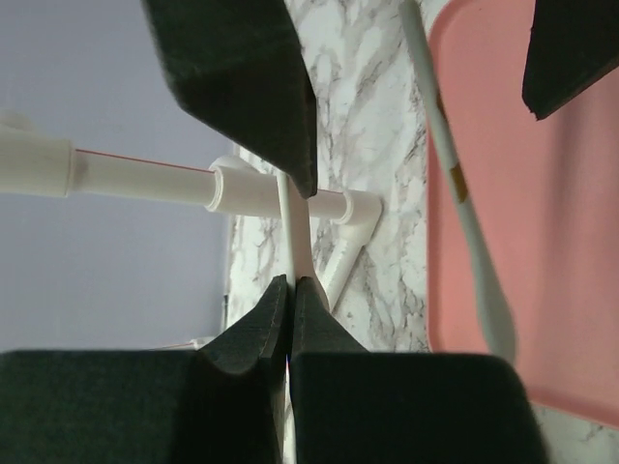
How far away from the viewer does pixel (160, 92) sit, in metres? 0.565 m
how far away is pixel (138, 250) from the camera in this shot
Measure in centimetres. 56.8 cm
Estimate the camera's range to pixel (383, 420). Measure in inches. 1.2 in
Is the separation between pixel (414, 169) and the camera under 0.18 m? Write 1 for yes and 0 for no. 0
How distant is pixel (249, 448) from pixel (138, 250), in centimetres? 56.6 cm
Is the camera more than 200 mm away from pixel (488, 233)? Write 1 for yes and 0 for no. 1
